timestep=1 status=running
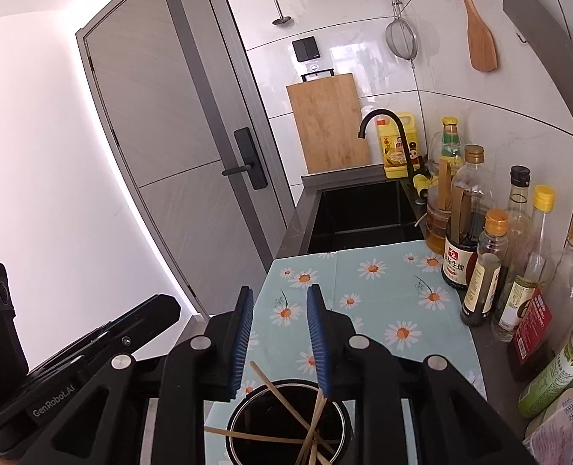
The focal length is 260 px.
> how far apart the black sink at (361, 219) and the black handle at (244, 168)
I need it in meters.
0.530 metres
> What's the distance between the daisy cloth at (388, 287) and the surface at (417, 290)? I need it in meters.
0.061 metres
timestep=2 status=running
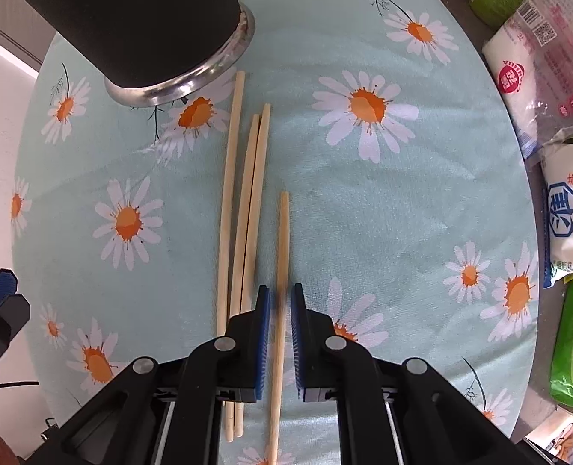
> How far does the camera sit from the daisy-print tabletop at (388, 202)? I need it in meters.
0.130 metres
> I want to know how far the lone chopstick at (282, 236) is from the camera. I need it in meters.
0.131 metres
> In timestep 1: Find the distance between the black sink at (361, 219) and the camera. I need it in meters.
1.011 metres
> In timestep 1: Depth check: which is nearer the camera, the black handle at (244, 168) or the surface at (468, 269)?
the surface at (468, 269)
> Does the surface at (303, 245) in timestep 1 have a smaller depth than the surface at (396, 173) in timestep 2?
no
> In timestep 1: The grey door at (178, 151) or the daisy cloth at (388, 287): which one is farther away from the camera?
the grey door
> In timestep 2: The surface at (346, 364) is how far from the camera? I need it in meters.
0.068 metres
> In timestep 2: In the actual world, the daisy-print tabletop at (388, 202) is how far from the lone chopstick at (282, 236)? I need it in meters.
0.058 metres
